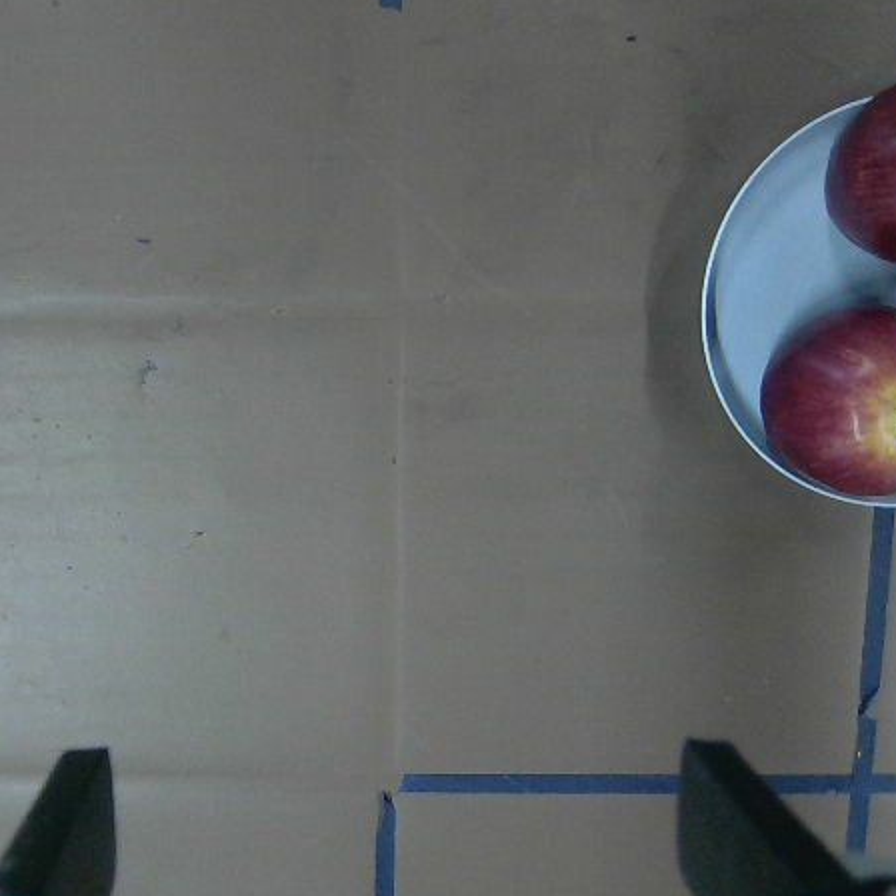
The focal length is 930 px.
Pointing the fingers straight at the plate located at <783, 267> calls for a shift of 19.6 cm right and 10.7 cm up.
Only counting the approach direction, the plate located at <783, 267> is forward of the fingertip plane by 27.7 cm.
